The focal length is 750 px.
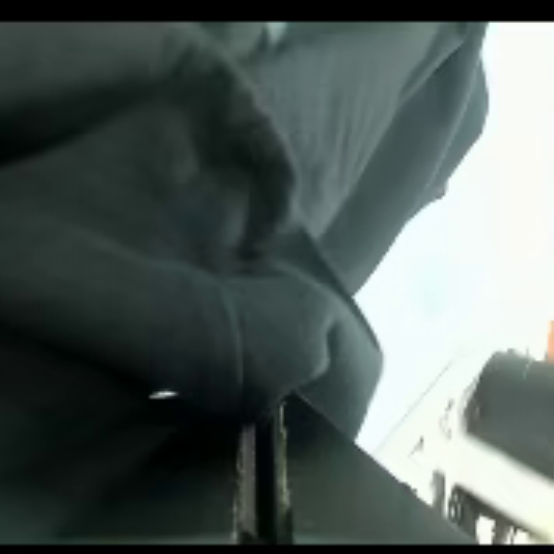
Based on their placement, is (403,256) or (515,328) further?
(515,328)

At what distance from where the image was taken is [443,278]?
489 mm

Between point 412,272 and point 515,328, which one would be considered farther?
point 515,328

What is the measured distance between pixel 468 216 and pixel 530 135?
12.4 centimetres

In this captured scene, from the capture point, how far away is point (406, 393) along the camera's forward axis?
47.3 cm

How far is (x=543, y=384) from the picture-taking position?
544 mm

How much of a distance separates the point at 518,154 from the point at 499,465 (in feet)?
0.76

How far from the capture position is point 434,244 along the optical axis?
0.46 metres

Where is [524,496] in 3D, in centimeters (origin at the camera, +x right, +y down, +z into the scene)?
(17.5, 15.5, 52.5)

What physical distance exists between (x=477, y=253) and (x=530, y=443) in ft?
0.47

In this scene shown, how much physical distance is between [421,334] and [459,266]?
0.205 feet

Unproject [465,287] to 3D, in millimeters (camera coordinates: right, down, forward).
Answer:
(133, 8, 528)

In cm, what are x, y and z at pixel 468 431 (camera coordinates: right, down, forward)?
(14.8, 12.0, 57.8)

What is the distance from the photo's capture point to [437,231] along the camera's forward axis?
464mm

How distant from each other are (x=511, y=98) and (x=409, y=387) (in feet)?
0.71

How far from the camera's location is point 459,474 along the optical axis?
56.3 centimetres

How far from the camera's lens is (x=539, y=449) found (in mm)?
527

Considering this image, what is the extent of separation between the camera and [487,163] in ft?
1.69

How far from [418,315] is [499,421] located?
0.14 meters

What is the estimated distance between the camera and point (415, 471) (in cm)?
51.5
